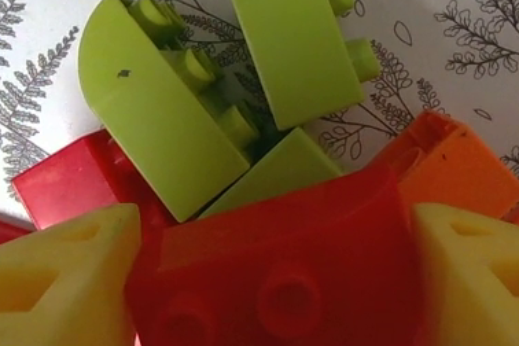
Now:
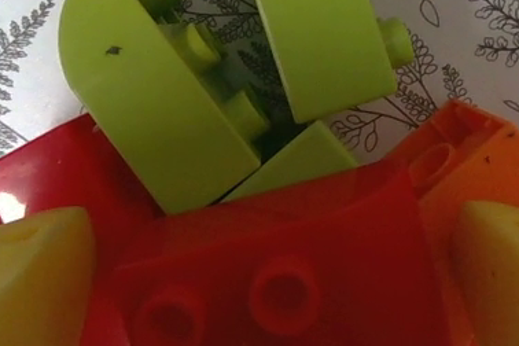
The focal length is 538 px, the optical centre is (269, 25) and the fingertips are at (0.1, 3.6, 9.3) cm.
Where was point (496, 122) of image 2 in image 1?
[455, 126]
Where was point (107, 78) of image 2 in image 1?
[119, 97]
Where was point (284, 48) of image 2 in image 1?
[266, 68]
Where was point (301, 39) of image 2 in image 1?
[280, 59]
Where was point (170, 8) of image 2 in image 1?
[174, 38]
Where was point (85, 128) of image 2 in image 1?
[102, 140]
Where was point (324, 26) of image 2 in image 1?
[300, 47]
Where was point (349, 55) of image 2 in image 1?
[322, 71]
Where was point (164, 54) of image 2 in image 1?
[166, 76]
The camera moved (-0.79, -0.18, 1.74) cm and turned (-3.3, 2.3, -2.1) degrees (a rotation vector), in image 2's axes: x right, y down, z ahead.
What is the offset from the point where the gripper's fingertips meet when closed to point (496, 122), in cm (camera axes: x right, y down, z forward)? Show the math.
Match in image 1: (455, 126)
Lens distortion: small
Corrected for the turn = (455, 126) rotated by (3.3, -2.3, 2.1) degrees = (426, 99)
Disparity in x = 426 − 496 = -70 px
Pixels from centre = 426 − 269 = 157 px
Depth = (focal length × move right − pixels from centre × move ahead) / disparity = (538 × (-0.79) − 157 × 1.74) / (-70) = (-425.02 − 273.18) / (-70) = -698.2 / (-70) = 10.0 cm
Right of the camera = (x − centre x) × depth / focal length = (496 − 269) × 10.0 / 538 = 4.2 cm
Down from the camera = (y − centre y) × depth / focal length = (122 − 25) × 10.0 / 538 = 1.8 cm
Offset = (right, down, depth) − fingertips = (4.2, 1.8, 10.0) − (0.1, 3.6, 9.3) = (4.1, -1.8, 0.7) cm
Would closing now pinch that exact spot? maybe
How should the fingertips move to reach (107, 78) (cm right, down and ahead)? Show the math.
Match in image 1: (119, 97)
Lens distortion: small
Corrected for the turn = (119, 97) rotated by (3.3, -2.3, 2.1) degrees = (94, 60)
Disparity in y = 60 − 78 = -18 px
Pixels from centre = 60 − 25 = 35 px
Depth = (focal length × move down − pixels from centre × move ahead) / disparity = (538 × (-0.18) − 35 × 1.74) / (-18) = (-96.84 − 60.9) / (-18) = -157.74 / (-18) = 8.8 cm
Right of the camera = (x − centre x) × depth / focal length = (107 − 269) × 8.8 / 538 = -2.6 cm
Down from the camera = (y − centre y) × depth / focal length = (78 − 25) × 8.8 / 538 = 0.9 cm
Offset = (right, down, depth) − fingertips = (-2.6, 0.9, 8.8) − (0.1, 3.6, 9.3) = (-2.7, -2.7, -0.5) cm
Would closing now pinch that exact spot? no
